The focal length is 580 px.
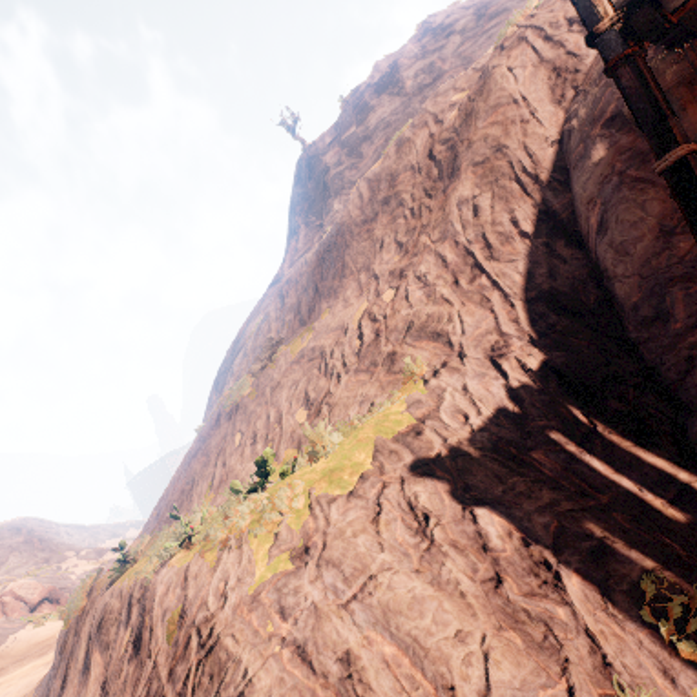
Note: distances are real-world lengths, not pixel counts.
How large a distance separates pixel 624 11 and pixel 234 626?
5.95 m

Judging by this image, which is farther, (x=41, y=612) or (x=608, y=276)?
(x=41, y=612)

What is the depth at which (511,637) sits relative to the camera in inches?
169

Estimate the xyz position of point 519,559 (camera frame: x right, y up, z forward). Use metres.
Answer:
(1.32, -1.68, 4.89)

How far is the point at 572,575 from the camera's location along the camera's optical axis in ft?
15.7

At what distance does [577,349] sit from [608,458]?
168 centimetres

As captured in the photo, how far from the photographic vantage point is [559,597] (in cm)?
459

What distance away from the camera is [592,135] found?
7.66 metres

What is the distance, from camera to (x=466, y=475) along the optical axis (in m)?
5.77

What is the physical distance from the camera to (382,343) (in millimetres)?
9050

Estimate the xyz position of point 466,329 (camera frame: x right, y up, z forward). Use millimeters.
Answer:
(1514, 253, 8114)

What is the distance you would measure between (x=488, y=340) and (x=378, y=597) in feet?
13.3

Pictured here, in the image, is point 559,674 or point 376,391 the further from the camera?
point 376,391

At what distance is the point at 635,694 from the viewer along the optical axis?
13.0 ft

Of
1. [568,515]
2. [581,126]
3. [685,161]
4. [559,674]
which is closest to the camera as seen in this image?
[559,674]

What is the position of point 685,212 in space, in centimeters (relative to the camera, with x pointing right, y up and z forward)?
(260, 107, 506)

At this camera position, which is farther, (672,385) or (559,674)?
(672,385)

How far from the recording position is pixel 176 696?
4792 mm

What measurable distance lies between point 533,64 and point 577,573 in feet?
25.0

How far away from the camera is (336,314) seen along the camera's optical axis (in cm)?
1193

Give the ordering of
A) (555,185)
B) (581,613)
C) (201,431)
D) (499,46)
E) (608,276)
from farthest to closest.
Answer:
1. (201,431)
2. (499,46)
3. (555,185)
4. (608,276)
5. (581,613)

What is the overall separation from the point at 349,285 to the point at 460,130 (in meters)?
3.77

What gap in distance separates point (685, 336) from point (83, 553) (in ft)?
195
